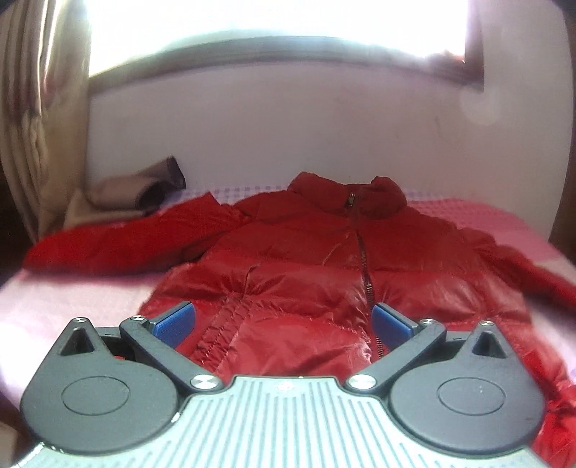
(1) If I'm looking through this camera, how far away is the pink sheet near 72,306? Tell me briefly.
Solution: The distance from the camera to the pink sheet near 72,306 is 28.1 cm.
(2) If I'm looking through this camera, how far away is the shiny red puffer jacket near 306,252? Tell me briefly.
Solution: The distance from the camera to the shiny red puffer jacket near 306,252 is 35.8 cm.
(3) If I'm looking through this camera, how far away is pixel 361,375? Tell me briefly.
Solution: The distance from the camera to pixel 361,375 is 6.3 cm.
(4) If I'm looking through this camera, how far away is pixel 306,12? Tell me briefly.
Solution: The distance from the camera to pixel 306,12 is 50.3 cm.
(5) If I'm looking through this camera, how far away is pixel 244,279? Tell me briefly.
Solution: The distance from the camera to pixel 244,279 is 29.1 cm.
